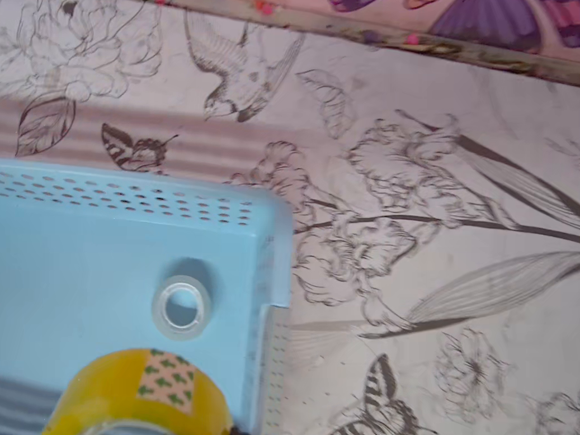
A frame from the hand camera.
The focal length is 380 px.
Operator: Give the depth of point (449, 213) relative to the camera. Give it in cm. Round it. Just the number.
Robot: 35
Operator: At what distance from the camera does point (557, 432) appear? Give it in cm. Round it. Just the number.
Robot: 32
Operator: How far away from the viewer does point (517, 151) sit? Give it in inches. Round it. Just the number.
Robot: 14
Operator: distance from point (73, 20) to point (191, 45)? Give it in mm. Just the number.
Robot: 115
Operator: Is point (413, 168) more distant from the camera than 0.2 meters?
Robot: yes
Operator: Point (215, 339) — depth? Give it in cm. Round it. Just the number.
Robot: 29
